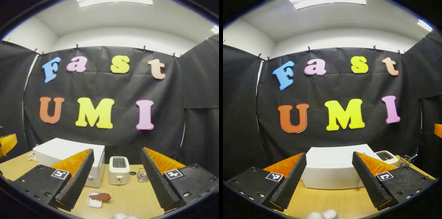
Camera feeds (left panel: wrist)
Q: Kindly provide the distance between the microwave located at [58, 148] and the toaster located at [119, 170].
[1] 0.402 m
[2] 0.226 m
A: 1
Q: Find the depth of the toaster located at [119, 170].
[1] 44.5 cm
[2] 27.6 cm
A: 1
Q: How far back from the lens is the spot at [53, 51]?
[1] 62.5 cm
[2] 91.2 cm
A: 2
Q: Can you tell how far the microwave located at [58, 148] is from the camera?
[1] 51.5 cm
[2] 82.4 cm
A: 1
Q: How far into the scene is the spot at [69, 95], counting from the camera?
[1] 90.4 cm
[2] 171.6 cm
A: 1
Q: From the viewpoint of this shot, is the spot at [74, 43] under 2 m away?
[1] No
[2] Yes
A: 2
